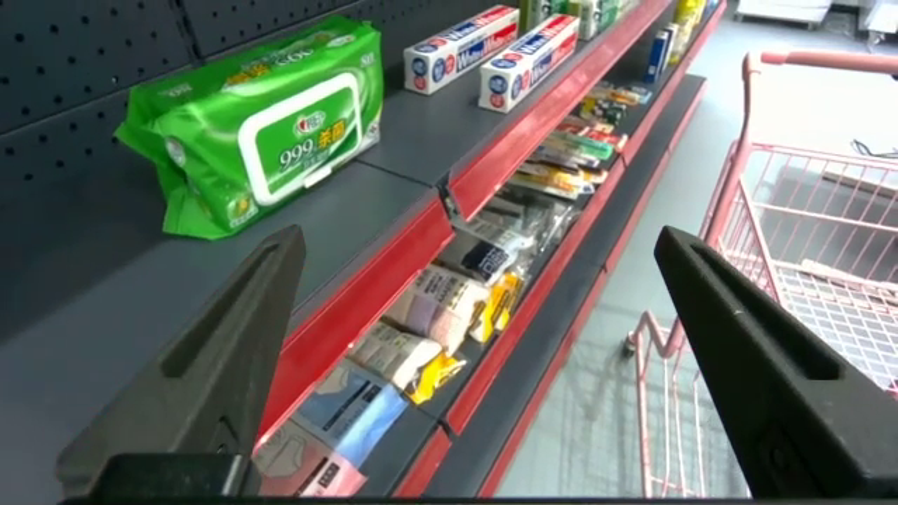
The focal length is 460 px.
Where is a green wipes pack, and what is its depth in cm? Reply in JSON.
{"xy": [254, 124], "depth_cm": 30.9}
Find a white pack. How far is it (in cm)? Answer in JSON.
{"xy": [515, 70], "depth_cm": 45.5}
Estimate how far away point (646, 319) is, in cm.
117.7
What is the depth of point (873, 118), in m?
2.381
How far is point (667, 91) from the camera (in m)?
1.422
